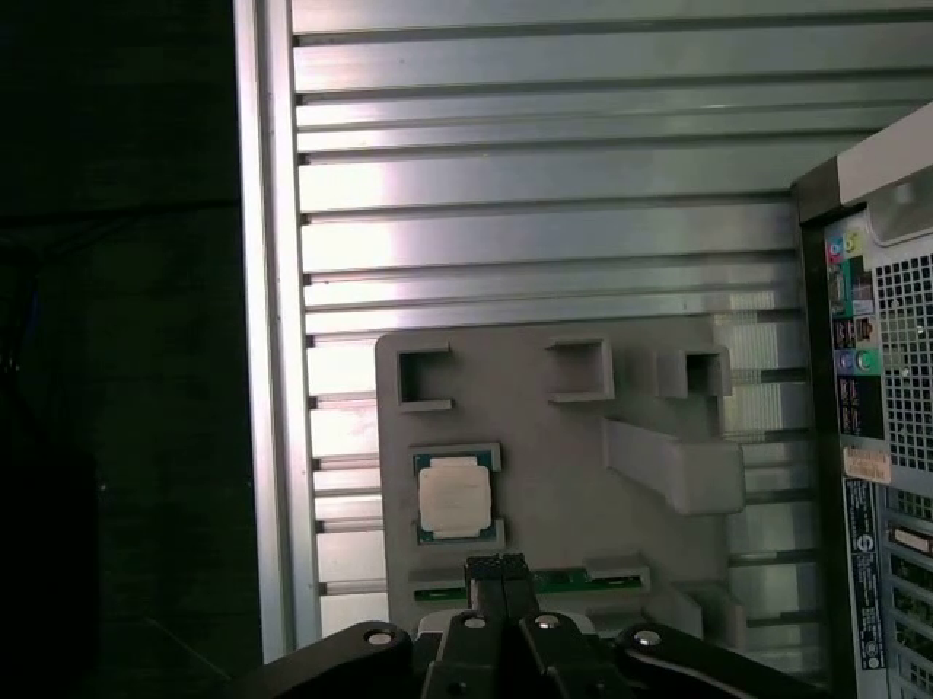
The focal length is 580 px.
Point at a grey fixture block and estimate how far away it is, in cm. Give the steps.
Position in the image: (697, 476)
Opposite edges: (666, 501), (678, 439)
Apparent size = sqrt((678 - 666)^2 + (501 - 439)^2) = 63 px
Actual size: about 2.7 cm
Depth = focal length * actual size / apparent size = 580 * 2.7 / 63 = 24.9 cm
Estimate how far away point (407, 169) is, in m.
0.379
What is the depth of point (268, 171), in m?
0.379
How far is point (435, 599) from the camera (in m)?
0.341
